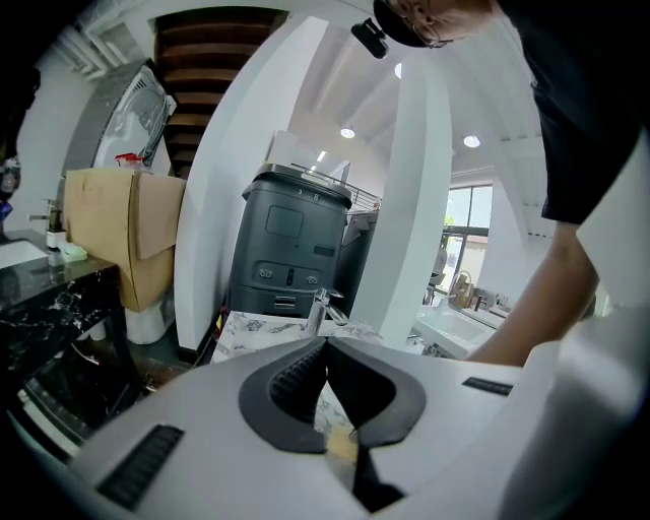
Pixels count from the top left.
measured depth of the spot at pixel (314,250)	74.8 centimetres
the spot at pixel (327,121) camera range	418.9 centimetres
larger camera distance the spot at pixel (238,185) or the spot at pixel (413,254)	the spot at pixel (238,185)
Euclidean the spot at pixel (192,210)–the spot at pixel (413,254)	87.1 centimetres
